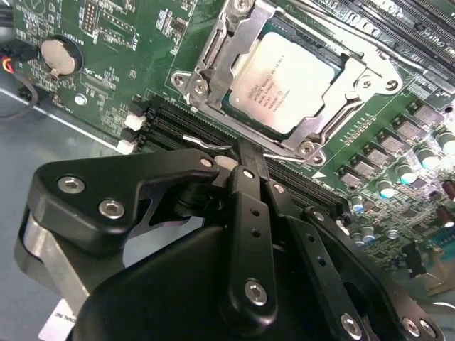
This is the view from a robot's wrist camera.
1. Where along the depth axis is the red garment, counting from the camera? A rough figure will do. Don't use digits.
Not in the image
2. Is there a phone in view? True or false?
False
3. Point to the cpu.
[287, 81]
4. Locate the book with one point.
Not in view
